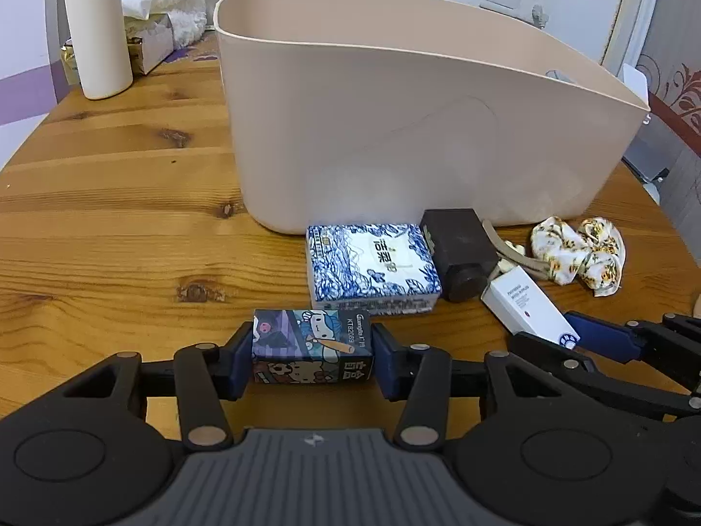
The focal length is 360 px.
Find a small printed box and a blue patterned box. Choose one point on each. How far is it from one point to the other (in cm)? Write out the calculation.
Small printed box: pixel (298, 346), depth: about 13.0 cm
Blue patterned box: pixel (379, 269), depth: about 16.9 cm
Gap in the image plane: about 4.5 cm
Depth gap = 16.9 - 13.0 = 3.9 cm
Total distance = sqrt(gap in the image plane^2 + depth gap^2) = sqrt(4.5^2 + 3.9^2) = 6.0 cm
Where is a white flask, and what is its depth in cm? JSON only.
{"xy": [94, 2], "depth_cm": 25.2}
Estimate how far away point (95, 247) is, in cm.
19.5
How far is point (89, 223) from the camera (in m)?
0.208
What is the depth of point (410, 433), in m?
0.061
